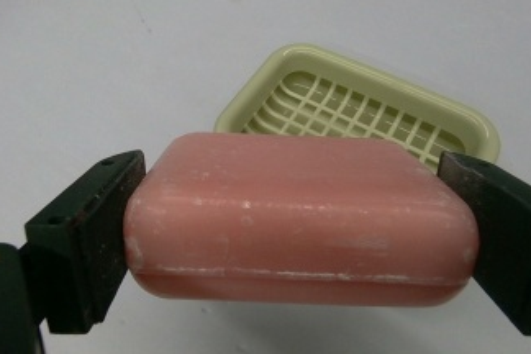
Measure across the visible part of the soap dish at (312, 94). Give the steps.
Real size ~ 12.2 cm
Opposite edges: (245, 85), (496, 129)
Size in the image = sqrt((496 - 245)**2 + (129 - 85)**2) = 255 px
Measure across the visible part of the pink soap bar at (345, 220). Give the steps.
Real size ~ 7.1 cm
Opposite edges: (127, 212), (476, 226)
Size in the image = sqrt((476 - 127)**2 + (226 - 212)**2) = 349 px
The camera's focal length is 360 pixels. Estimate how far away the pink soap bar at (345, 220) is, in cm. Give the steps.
Depth = focal length * real size / size in the image = 360 * 7.1 / 349 = 7.3 cm
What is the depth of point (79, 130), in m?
0.22
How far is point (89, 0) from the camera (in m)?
0.28
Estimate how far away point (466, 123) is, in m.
0.17
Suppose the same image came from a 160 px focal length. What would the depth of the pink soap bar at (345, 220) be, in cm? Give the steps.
Depth = focal length * real size / size in the image = 160 * 7.1 / 349 = 3.3 cm
